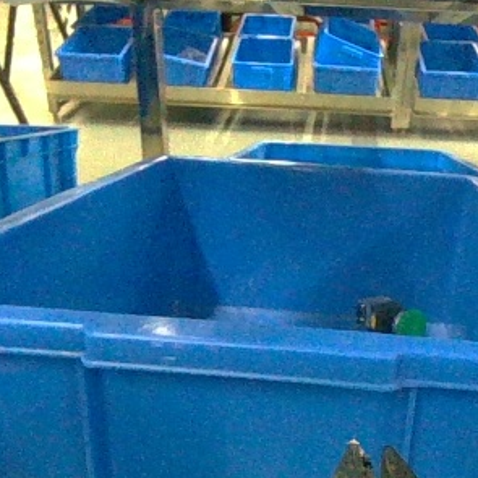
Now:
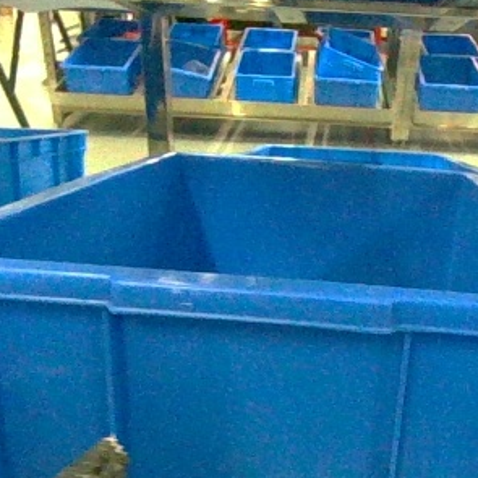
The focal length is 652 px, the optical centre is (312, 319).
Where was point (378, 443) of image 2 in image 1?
out of view
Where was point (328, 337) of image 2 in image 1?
[325, 394]
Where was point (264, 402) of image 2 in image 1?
[257, 460]
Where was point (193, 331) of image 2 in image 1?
[177, 386]
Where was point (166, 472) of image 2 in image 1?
out of view
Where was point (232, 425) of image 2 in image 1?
out of view
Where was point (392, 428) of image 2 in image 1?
out of view
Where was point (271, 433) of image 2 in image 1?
out of view
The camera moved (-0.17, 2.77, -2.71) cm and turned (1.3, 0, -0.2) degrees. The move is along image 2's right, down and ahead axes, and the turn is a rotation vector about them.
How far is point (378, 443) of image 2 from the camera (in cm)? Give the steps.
Same point in image 1: out of view, so can't triangulate
Depth ≈ 31.0 cm
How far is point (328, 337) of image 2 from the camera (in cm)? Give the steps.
Same point in image 1: (325, 394)
Lens distortion: small
Without the rotation = (325, 394) rotated by (-1.3, 0, 0.2) degrees = (325, 409)
Parallax in y = 409 - 337 = 72 px
Pixels from centre = 409 - 319 = 90 px
Depth = (focal length · move down - pixels from centre · move ahead) / parallax = (652 · 2.77 - 90 · (-2.71)) / 72 = (1806.04 - (-243.9)) / 72 = 2049.94 / 72 = 28.5 cm
